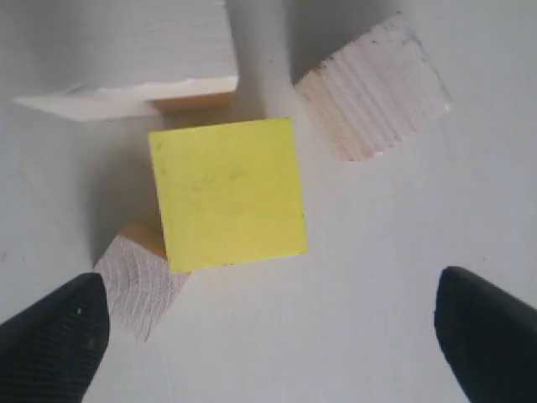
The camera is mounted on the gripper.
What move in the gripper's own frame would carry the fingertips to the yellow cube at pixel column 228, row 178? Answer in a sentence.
Expressed in the hand's own frame, the displacement to the yellow cube at pixel column 228, row 178 is 0.017 m left, 0.016 m up and 0.062 m forward.
